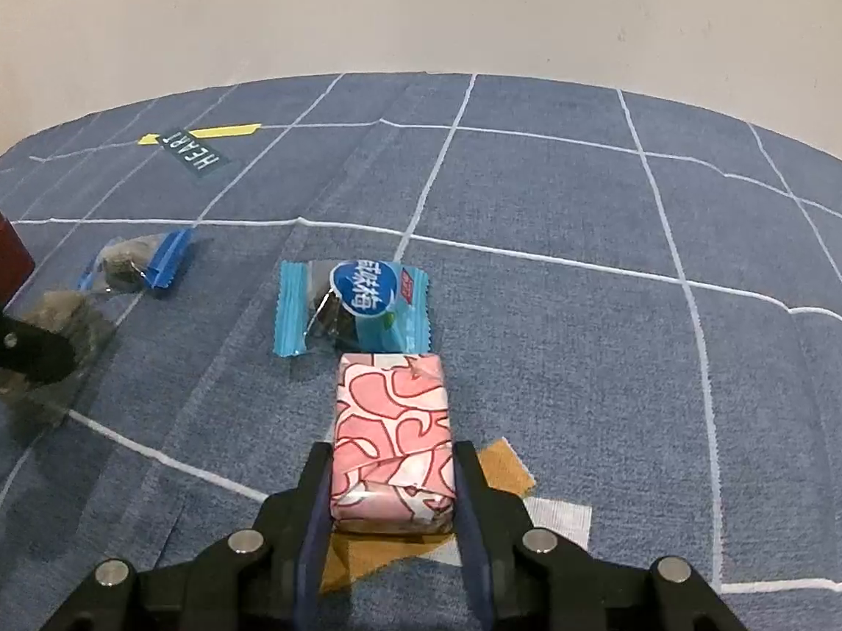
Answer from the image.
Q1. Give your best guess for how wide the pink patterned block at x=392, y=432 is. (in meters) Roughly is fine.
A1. 0.03 meters

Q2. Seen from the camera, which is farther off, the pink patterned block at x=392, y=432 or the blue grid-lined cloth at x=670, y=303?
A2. the blue grid-lined cloth

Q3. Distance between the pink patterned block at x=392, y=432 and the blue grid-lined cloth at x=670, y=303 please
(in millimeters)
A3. 129 millimeters

